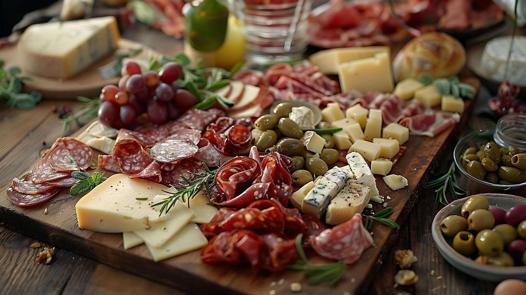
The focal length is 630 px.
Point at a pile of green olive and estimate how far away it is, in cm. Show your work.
Location: (292, 145)
Endpoints: (259, 117), (327, 169)
Size in the image = √((327 − 259)² + (169 − 117)²) = 86 px
True size ≈ 10.2 cm
Distance = focal length × true size ÷ size in the image = 630 × 10.2 ÷ 86 = 74.7 cm
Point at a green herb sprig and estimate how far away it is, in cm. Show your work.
Location: (317, 269)
Endpoints: (296, 248), (339, 279)
Size in the image = √((339 − 296)² + (279 − 248)²) = 53 px
True size ≈ 5.1 cm
Distance = focal length × true size ÷ size in the image = 630 × 5.1 ÷ 53 = 60.6 cm
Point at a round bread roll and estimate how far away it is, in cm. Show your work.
Location: (429, 57)
Endpoints: (393, 64), (465, 49)
Size in the image = √((465 − 393)² + (64 − 49)²) = 74 px
True size ≈ 10.6 cm
Distance = focal length × true size ÷ size in the image = 630 × 10.6 ÷ 74 = 90.2 cm
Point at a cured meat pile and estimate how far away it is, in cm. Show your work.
Location: (51, 172)
Endpoints: (12, 203), (86, 145)
Size in the image = √((86 − 12)² + (203 − 145)²) = 94 px
True size ≈ 10.9 cm
Distance = focal length × true size ÷ size in the image = 630 × 10.9 ÷ 94 = 73.1 cm
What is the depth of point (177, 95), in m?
0.823
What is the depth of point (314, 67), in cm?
94.2
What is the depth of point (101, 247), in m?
0.653
